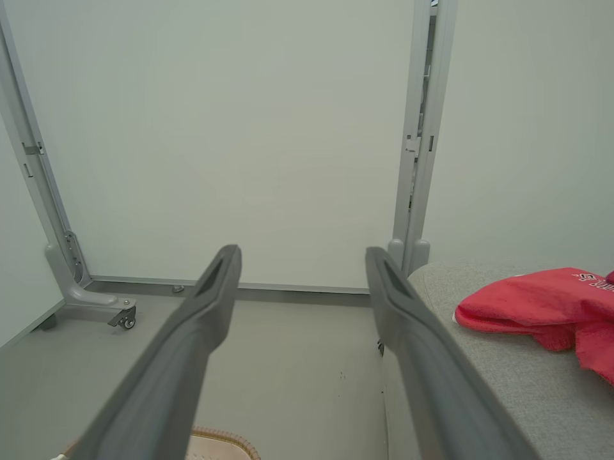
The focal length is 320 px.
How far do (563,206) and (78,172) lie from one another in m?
1.256

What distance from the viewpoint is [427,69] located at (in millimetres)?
686

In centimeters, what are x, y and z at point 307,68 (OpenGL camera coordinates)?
(0.0, 36.1, -69.4)

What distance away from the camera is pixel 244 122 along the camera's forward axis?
0.750m

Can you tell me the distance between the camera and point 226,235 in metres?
0.875

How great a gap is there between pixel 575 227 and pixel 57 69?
133.2 centimetres

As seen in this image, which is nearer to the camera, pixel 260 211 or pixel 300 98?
pixel 300 98

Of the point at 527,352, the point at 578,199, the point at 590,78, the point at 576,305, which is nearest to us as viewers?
the point at 576,305

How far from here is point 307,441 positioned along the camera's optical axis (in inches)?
22.88

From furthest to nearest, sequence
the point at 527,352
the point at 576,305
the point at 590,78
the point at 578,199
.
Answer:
1. the point at 578,199
2. the point at 590,78
3. the point at 527,352
4. the point at 576,305

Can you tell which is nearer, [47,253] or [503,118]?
[503,118]

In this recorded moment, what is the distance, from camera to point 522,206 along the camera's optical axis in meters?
0.767

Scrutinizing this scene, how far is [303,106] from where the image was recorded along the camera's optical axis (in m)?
0.726

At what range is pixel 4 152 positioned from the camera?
2.185 feet

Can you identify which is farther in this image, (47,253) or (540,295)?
(47,253)

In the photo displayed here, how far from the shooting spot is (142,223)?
2.900ft

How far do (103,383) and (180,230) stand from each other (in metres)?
0.417

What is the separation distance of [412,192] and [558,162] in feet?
1.056

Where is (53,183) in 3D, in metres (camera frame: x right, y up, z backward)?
(-0.727, 0.133, -0.845)

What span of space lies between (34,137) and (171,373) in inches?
40.83

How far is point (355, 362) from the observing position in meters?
0.753

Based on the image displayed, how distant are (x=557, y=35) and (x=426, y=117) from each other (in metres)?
0.288

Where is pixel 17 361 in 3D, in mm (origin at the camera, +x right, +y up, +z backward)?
(-755, -346, -751)
